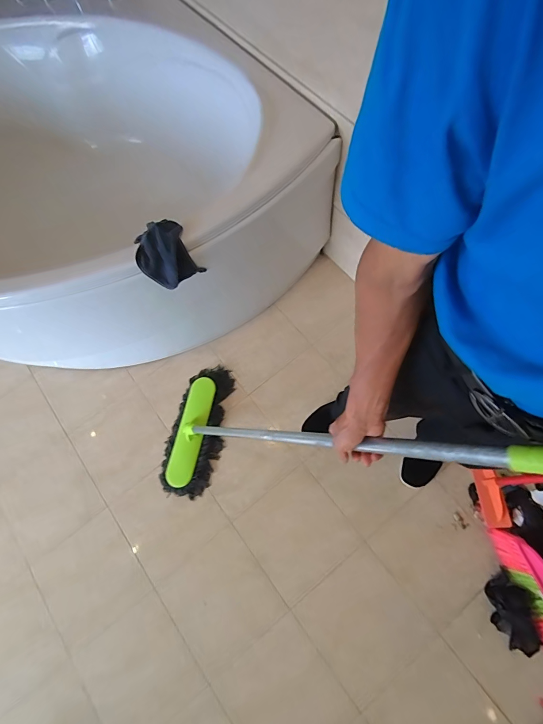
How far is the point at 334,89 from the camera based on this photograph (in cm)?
79.9

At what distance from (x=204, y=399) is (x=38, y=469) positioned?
562 millimetres

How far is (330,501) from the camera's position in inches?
43.79

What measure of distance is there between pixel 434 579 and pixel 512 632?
0.205 meters

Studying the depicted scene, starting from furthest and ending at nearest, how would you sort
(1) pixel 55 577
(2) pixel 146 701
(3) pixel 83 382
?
(3) pixel 83 382
(1) pixel 55 577
(2) pixel 146 701

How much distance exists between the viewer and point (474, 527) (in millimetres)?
1039

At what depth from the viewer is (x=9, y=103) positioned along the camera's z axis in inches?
44.68

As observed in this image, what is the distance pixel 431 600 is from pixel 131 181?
201.8 centimetres

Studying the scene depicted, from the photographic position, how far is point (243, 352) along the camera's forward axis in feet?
4.155

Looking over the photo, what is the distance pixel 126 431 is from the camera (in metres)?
1.179

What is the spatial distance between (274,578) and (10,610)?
0.780 metres

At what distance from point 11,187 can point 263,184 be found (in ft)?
3.838

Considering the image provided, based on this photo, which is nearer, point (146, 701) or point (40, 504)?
point (146, 701)

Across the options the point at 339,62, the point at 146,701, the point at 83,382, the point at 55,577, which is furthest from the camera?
the point at 83,382

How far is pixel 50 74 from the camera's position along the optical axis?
1.105 m

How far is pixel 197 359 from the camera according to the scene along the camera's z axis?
1.271m

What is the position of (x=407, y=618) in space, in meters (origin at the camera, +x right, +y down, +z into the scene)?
(0.390, 0.738, 1.002)

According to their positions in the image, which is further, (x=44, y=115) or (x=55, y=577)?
(x=44, y=115)

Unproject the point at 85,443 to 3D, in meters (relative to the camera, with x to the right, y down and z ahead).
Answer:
(-0.612, 0.270, 1.147)

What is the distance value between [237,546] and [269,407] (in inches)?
17.48

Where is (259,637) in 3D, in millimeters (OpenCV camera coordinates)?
(-34, 801, 1014)

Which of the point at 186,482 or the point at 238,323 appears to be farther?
the point at 238,323

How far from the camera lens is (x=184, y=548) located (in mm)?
1068
